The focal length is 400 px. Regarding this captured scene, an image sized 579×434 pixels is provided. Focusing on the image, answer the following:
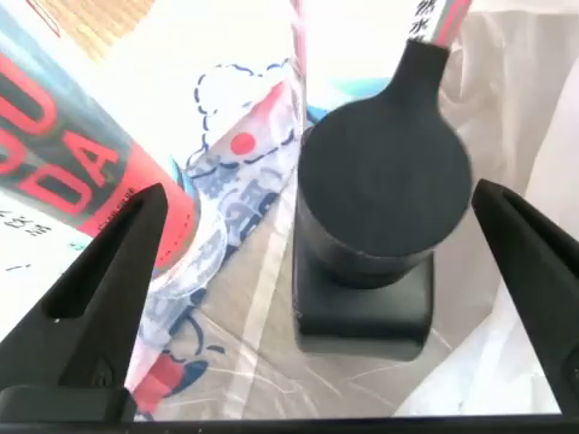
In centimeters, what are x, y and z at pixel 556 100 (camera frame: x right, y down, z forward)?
(13.2, -5.8, 19.3)

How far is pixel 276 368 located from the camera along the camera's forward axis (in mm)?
183

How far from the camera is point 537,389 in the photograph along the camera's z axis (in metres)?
0.153

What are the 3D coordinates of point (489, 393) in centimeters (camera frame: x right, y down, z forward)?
(8.1, 7.2, 15.9)

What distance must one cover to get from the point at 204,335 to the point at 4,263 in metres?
0.109

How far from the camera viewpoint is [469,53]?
205 mm

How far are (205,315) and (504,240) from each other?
0.137 m

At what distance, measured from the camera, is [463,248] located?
0.613 ft

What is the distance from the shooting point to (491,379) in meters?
0.161

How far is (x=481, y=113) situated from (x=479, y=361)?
12.0cm

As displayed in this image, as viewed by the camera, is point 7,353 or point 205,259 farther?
point 205,259

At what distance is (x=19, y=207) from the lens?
3.72 inches

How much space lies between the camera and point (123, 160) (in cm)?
10.9

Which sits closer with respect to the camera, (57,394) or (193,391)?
(57,394)

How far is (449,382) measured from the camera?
16.8 cm

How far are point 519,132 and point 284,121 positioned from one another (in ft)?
0.390

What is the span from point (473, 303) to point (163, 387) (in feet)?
0.487

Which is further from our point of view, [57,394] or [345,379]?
[345,379]

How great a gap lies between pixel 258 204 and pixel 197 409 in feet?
0.336

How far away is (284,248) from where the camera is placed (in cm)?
19.9

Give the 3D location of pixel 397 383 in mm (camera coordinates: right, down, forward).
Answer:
(48, 75, 176)
